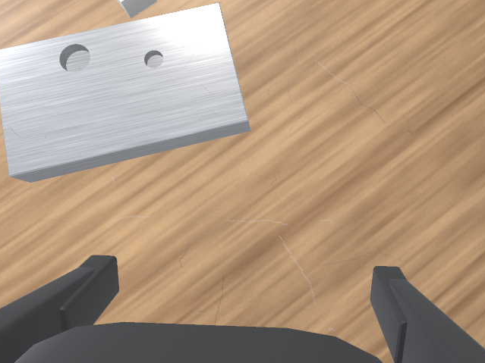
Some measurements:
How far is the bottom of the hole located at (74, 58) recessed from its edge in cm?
0.6

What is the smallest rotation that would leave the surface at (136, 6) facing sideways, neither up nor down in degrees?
0

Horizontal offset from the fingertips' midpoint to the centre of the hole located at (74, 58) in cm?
12.4

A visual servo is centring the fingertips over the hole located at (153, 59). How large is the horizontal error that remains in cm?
10.4

